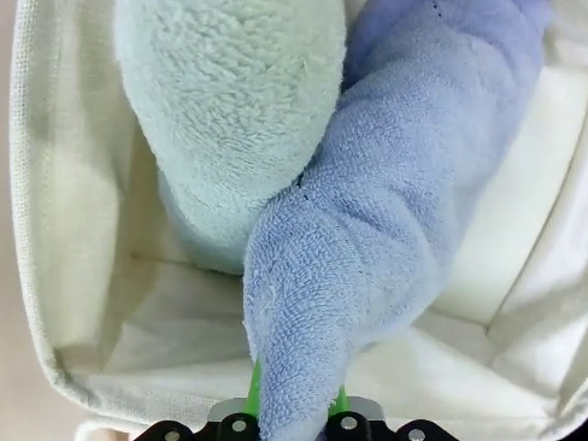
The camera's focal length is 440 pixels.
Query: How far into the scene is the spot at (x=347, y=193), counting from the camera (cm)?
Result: 12.8 cm
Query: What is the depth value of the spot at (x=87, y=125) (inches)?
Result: 5.7 in
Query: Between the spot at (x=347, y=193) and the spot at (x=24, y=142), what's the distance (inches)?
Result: 4.0 in
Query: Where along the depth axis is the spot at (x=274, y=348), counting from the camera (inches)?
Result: 4.3 in
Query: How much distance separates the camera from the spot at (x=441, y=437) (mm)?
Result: 91 mm
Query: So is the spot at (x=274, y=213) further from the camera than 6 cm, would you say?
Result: yes
